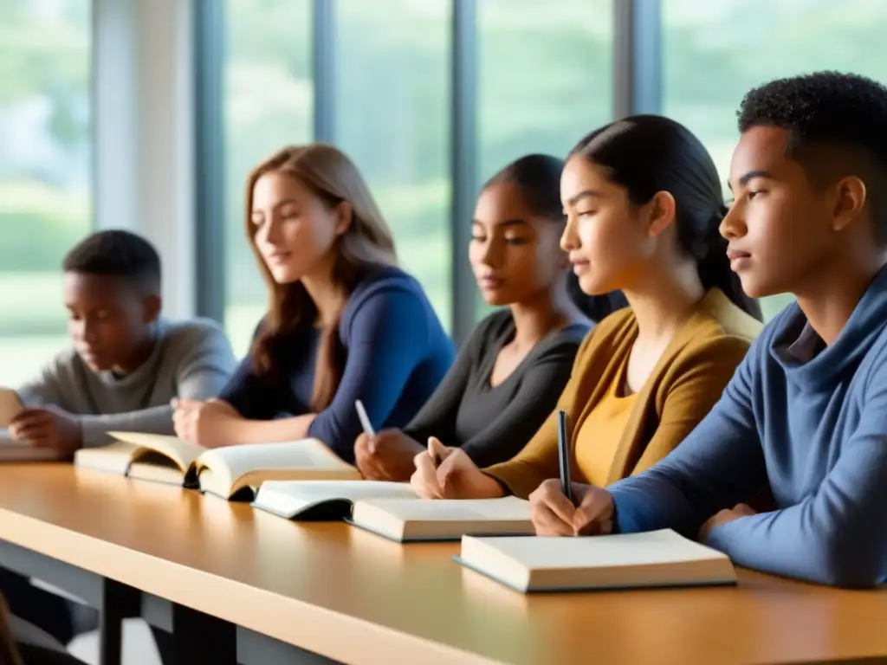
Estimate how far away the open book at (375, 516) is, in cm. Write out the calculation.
Edges: (252, 503), (530, 521)
True span ~ 37.5 cm
Apparent span = sqrt((530 - 252)**2 + (521 - 503)**2) = 279 px
Focal length ~ 2210 px
Distance from the camera = focal length * true span / apparent span = 2210 * 37.5 / 279 = 297.0 cm
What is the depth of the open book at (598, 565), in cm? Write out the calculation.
Edges: (463, 565), (728, 558)
True span ~ 27.8 cm
Apparent span = sqrt((728 - 463)**2 + (565 - 558)**2) = 265 px
Distance from the camera = focal length * true span / apparent span = 2210 * 27.8 / 265 = 231.8 cm
